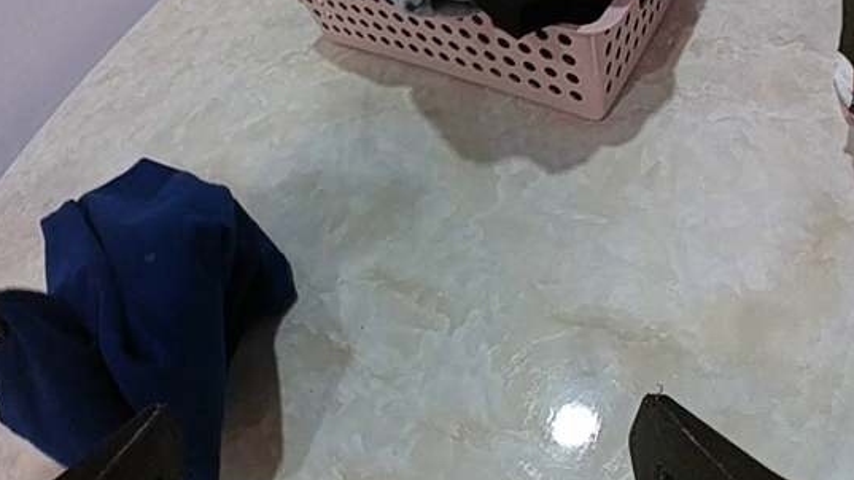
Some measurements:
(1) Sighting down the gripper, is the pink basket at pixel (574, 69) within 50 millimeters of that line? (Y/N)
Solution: N
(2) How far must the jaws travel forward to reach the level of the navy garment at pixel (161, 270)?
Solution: About 13.3 centimeters
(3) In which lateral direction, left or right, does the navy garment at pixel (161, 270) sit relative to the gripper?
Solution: Left
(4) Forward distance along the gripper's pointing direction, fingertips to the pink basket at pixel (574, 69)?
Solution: About 22.8 centimeters
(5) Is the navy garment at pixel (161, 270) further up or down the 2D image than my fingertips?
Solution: Up
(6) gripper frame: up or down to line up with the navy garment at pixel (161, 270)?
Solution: Down
